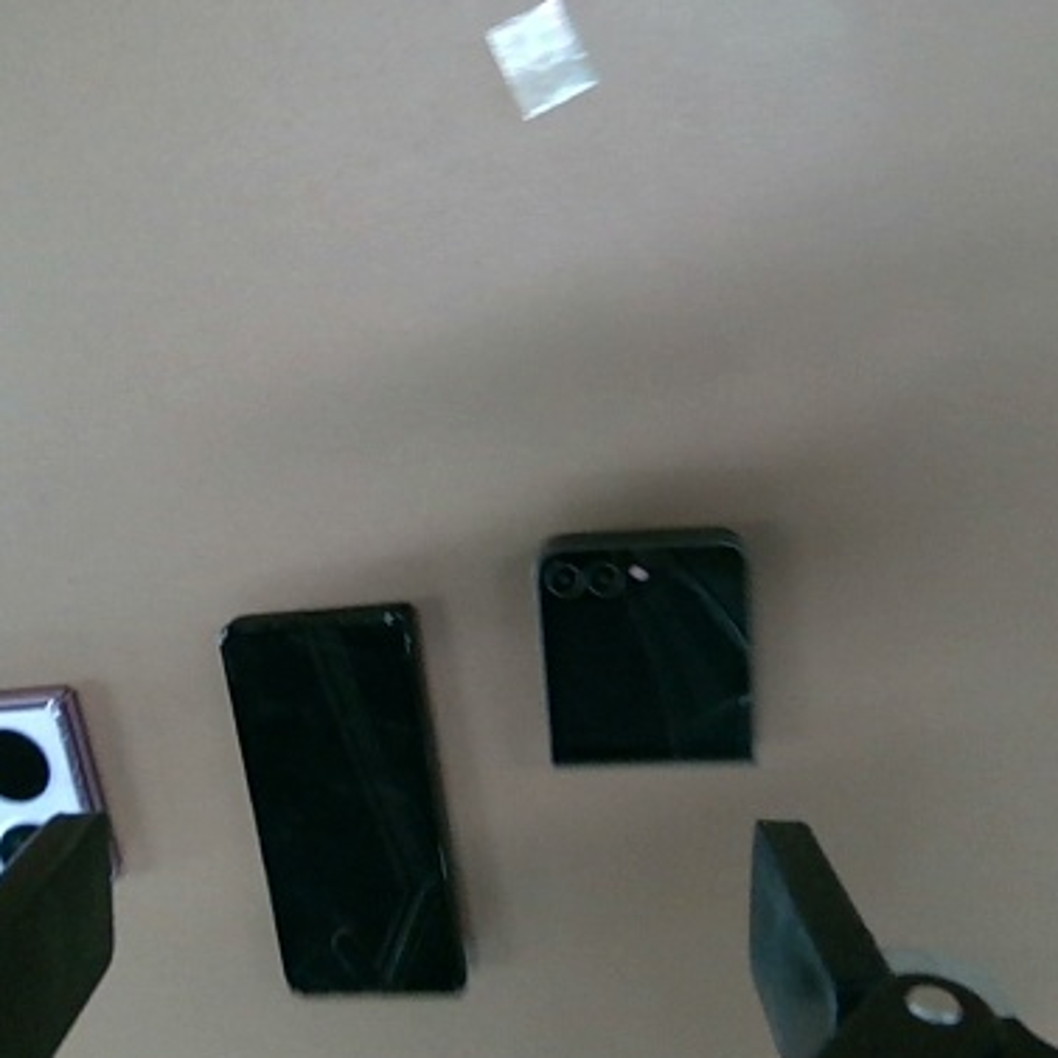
Prompt: In this picture, how far from the camera is the black flip phone @ (329, 688)?
Response: approx. 0.392m

Prompt: Is the black flip phone @ (329, 688)'s width under 0.16m? True or false?
Response: true

